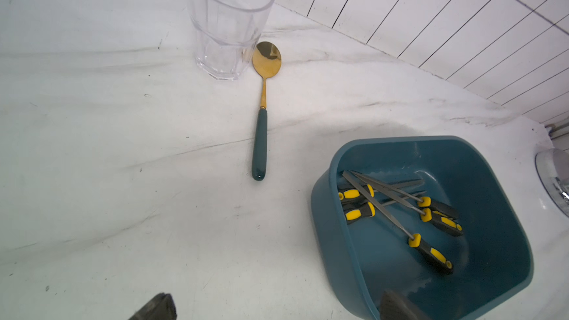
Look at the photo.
Q: What is the forward (approach-axis) distance from the jaw tips to the teal handle?
A. 6.0 inches B. 3.2 inches C. 11.2 inches D. 21.2 inches
A: A
Q: Within 1 inch, is the end effector aimed at the teal handle?
A. No B. Yes
A: B
Q: how far in front of the tool tip is the spoon, along the approach
A. 9.8 inches B. 5.2 inches
A: A
Q: Which way and how far, horizontally and vertically, to line the fingers up with the spoon?
A. 0.2 inches to the left and 3.4 inches up B. 0.2 inches to the left and 3.4 inches down
A: A
